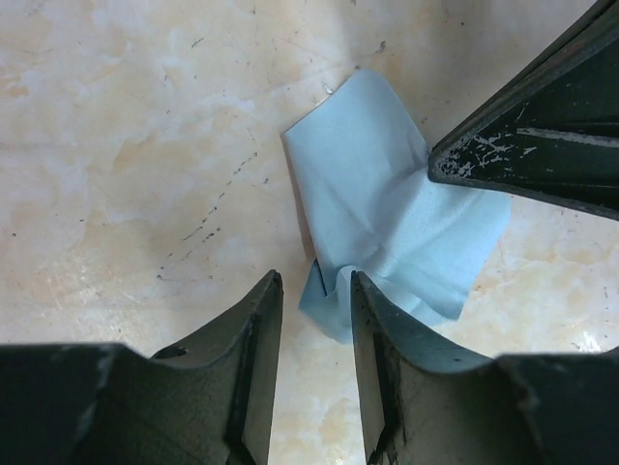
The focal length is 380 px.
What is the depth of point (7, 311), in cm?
15.2
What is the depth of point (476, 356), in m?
0.072
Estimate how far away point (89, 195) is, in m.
0.153
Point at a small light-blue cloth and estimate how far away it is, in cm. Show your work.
Pixel: (422, 236)
Endpoints: (285, 140), (462, 308)
Size in the image = √((462 − 285)² + (308 − 140)²) = 244 px
Physical size ≈ 11.2 cm
Depth = focal length × physical size / size in the image = 380 × 11.2 / 244 = 17.4 cm
